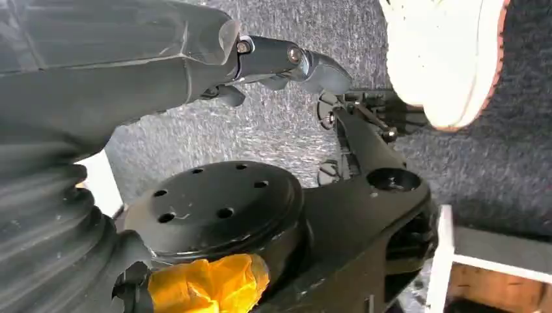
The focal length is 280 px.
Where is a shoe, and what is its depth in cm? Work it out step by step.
Pixel: (445, 52)
Opposite edges: (386, 65), (501, 65)
Apparent size = 501 - 386 = 115 px
True size ~ 13.8 cm
Depth = focal length * true size / apparent size = 280 * 13.8 / 115 = 33.6 cm
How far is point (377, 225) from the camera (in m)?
0.178
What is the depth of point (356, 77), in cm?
49.5
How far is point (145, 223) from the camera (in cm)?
13.8
